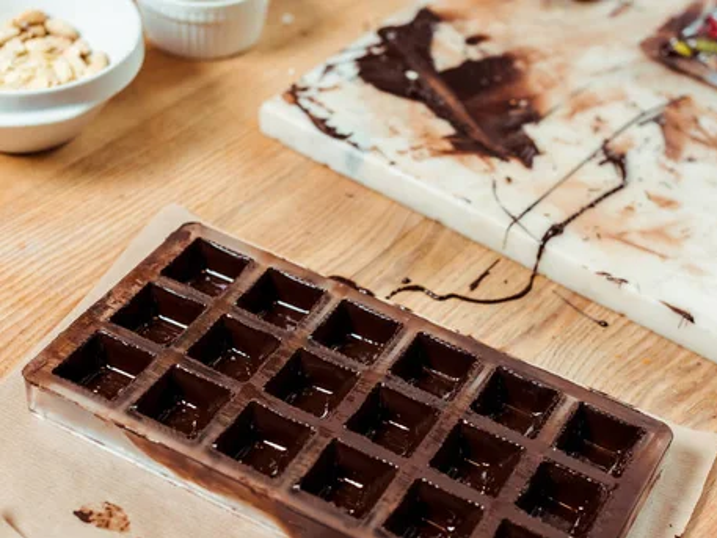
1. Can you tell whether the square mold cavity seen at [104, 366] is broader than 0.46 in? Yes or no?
Yes
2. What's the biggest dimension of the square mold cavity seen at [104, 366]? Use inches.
1.5 in.
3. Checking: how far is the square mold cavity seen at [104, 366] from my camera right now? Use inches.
About 23.4 in from the camera.
